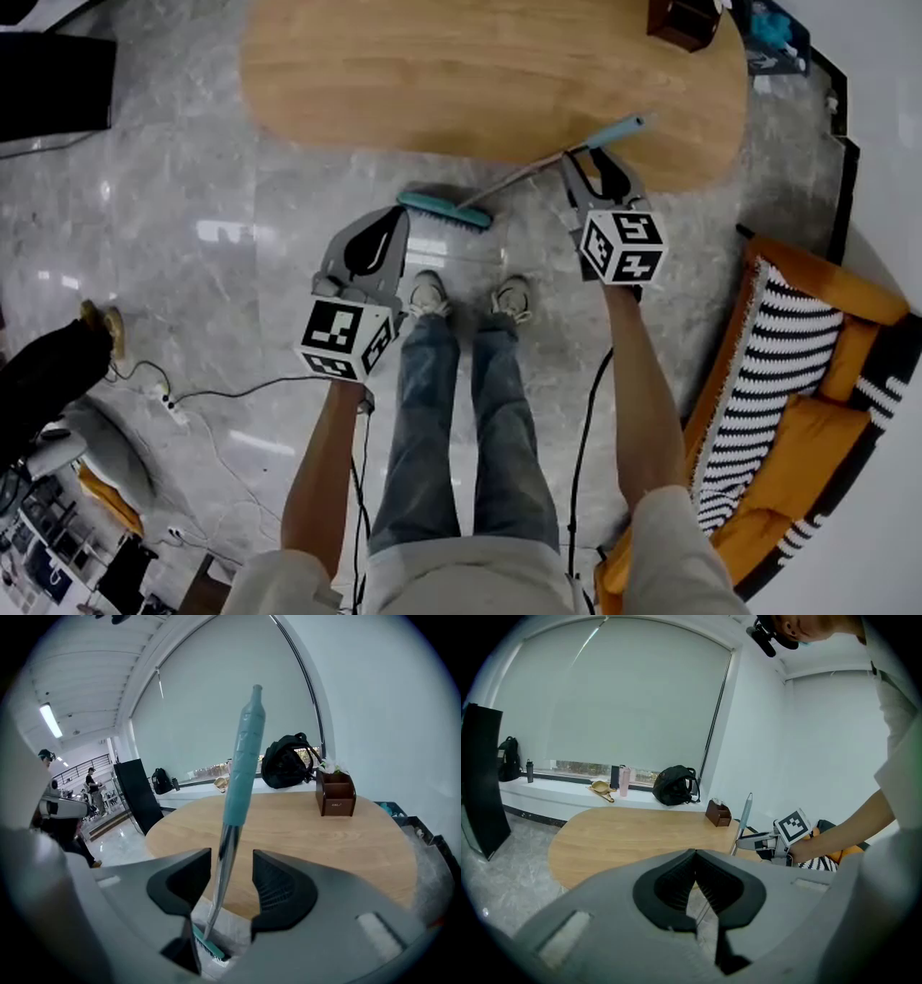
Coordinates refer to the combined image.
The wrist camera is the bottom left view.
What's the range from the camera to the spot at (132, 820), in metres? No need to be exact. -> That's 1.32m.
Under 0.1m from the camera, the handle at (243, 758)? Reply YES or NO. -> YES.
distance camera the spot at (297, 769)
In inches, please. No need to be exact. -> About 25in.
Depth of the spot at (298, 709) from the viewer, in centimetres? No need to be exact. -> It's about 63cm away.
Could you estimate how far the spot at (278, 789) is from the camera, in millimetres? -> Roughly 753mm.
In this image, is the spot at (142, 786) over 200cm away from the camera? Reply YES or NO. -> NO.
